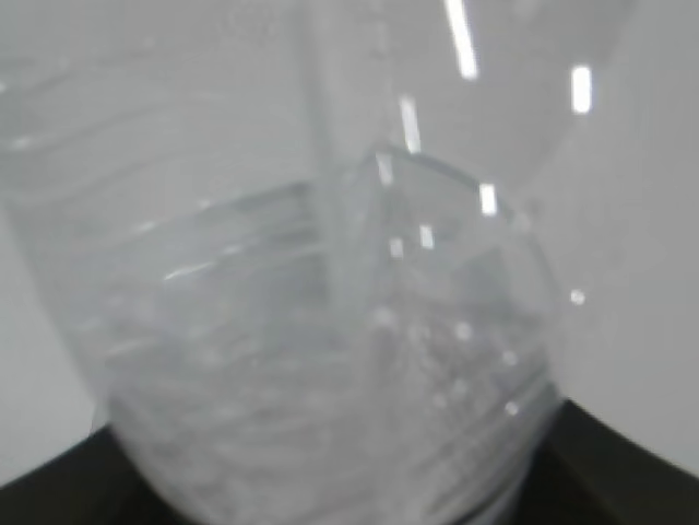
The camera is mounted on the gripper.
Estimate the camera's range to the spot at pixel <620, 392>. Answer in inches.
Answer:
That's 9.3 in.
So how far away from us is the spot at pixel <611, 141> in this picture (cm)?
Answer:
25.2 cm.
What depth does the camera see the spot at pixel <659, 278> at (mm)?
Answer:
Estimated at 237 mm.
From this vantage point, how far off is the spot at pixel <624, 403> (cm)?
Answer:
I'd say 23.4 cm.
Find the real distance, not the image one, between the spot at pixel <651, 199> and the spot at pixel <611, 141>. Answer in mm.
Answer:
The distance is about 32 mm.
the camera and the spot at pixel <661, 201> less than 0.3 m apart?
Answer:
Yes
